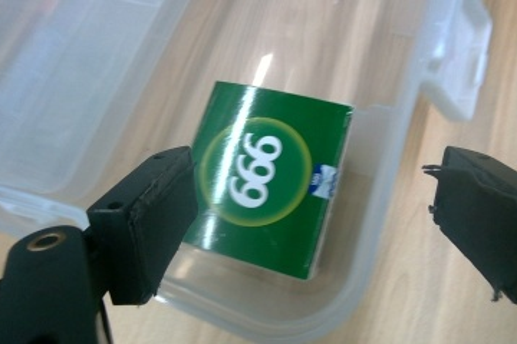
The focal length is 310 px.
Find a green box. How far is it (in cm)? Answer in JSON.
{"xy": [270, 142], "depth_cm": 15.3}
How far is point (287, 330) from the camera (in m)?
0.201
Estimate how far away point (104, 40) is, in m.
0.287
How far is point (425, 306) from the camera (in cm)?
19.4
